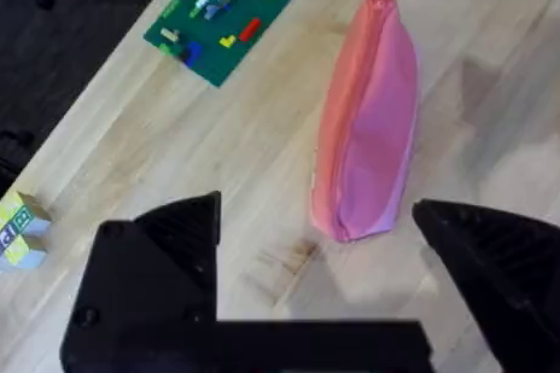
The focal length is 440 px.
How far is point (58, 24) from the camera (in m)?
2.17
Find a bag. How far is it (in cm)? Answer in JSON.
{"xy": [365, 139], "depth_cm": 36.1}
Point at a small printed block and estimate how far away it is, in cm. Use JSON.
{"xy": [12, 232], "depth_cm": 56.2}
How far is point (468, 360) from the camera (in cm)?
35.2
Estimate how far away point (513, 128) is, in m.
0.39
